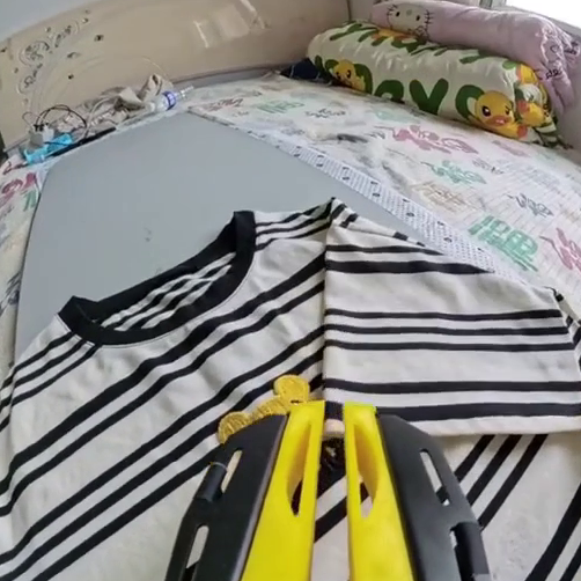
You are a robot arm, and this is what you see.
| the surface at <366, 313> vs the surface at <487, 124> nearer | the surface at <366, 313> |
| the surface at <135, 532> camera depth | 226 mm |
| farther target (the surface at <299, 177>, the surface at <107, 177>) | the surface at <107, 177> |
| the surface at <388, 193> z-depth | 679 mm |
| camera-to-surface at <219, 294> distance | 439 mm |
